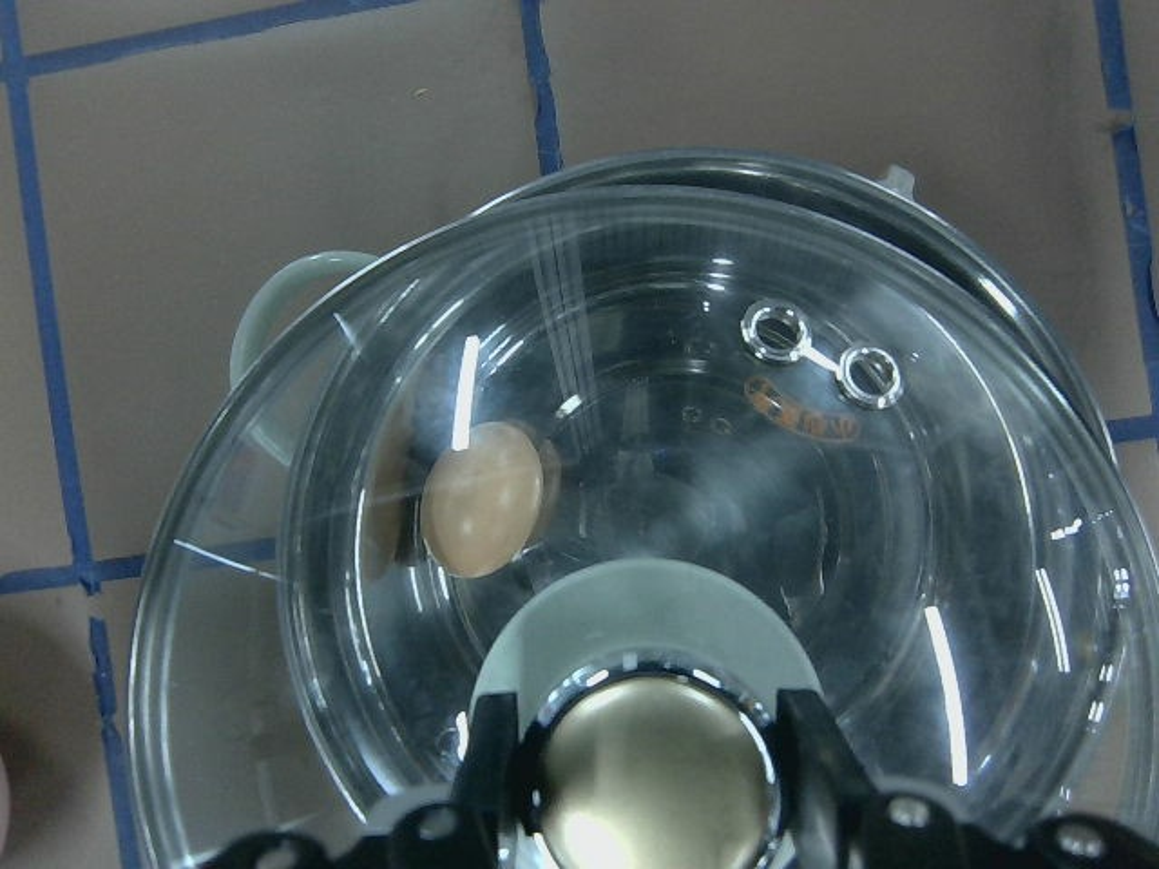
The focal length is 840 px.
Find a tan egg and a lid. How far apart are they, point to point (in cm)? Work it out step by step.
Tan egg: pixel (484, 487), depth ≈ 26.0 cm
Lid: pixel (500, 406), depth ≈ 24.6 cm
Offset in the image plane ≈ 2.6 cm
Depth offset = 26.0 - 24.6 = 1.4 cm
Distance = √(offset in the image plane² + depth offset²) = √(2.6² + 1.4²) = 3.0 cm
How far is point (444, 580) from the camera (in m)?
0.262
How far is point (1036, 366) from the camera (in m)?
0.199
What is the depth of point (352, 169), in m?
0.380
